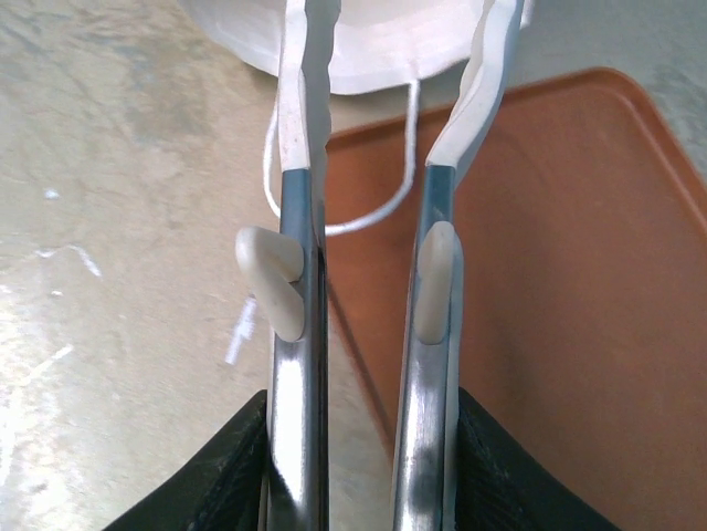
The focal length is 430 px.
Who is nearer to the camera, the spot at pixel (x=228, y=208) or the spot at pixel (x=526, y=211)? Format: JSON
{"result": "spot at pixel (x=228, y=208)"}

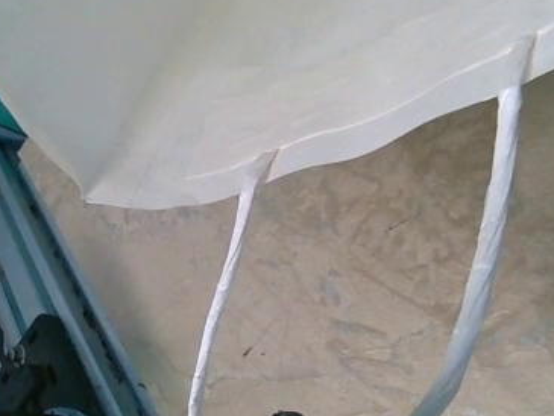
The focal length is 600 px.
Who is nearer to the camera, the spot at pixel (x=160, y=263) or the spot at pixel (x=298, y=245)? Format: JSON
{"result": "spot at pixel (x=298, y=245)"}

